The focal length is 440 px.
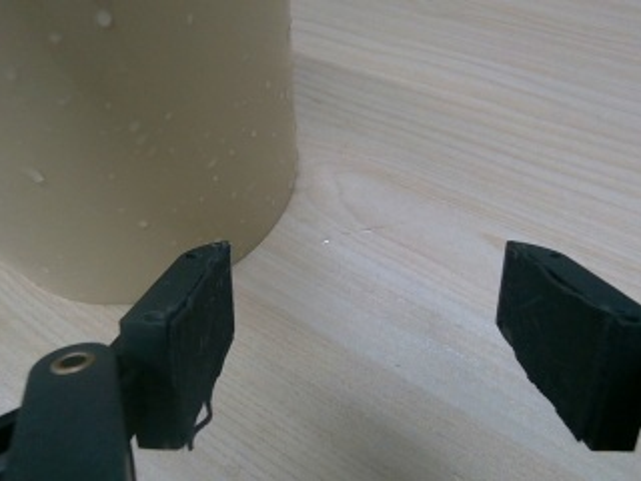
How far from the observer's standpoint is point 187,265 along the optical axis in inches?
3.32

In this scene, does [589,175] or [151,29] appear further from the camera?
[589,175]

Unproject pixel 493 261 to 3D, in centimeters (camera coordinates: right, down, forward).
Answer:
(6.8, 0.8, 16.9)

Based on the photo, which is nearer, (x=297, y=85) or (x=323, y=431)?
(x=323, y=431)

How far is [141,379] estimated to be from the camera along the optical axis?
66mm

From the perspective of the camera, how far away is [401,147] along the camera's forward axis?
0.684 ft

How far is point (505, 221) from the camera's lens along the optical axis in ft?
0.592

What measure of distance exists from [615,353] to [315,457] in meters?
0.095

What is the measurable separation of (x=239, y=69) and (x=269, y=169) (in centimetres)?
4.5

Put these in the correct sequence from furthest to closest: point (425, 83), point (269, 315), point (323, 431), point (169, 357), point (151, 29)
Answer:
point (425, 83), point (269, 315), point (323, 431), point (151, 29), point (169, 357)

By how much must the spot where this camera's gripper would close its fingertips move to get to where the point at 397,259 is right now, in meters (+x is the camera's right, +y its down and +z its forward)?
(0.020, 0.001, 0.060)

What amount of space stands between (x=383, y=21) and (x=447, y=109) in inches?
3.69

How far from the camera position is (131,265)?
0.469 ft

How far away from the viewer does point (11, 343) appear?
0.522ft

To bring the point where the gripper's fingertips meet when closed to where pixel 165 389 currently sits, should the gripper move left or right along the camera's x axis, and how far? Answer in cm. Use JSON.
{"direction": "left", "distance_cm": 3.4}

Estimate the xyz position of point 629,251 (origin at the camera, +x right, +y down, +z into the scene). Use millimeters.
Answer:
(122, 4, 169)

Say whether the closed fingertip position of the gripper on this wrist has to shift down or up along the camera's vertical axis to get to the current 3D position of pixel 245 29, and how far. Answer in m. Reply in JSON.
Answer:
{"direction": "up", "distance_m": 0.062}

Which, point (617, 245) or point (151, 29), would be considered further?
point (617, 245)

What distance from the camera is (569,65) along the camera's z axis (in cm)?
24.1

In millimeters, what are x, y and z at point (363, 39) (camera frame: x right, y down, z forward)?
(27, -124, 266)

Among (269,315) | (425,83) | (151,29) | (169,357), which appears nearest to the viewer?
(169,357)

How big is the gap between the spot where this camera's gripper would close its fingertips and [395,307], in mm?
54

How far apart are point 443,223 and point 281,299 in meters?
0.074

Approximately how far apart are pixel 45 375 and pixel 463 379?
0.123 metres

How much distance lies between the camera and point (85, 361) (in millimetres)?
63

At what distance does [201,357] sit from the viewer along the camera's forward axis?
0.252 feet

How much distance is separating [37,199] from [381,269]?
114 millimetres
